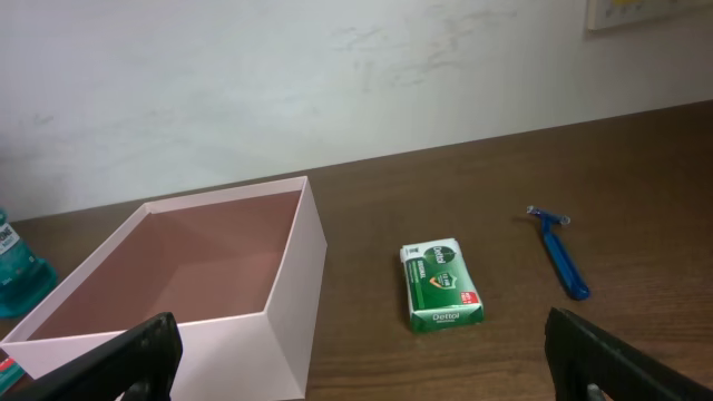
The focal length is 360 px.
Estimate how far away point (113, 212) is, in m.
0.645
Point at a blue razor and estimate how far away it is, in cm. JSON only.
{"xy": [575, 287], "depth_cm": 29.4}
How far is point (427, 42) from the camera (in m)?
0.543
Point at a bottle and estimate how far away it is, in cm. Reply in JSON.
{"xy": [28, 276], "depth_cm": 44.4}
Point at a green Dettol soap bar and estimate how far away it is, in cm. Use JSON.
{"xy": [443, 300], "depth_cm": 28.7}
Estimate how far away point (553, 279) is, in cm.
31.8
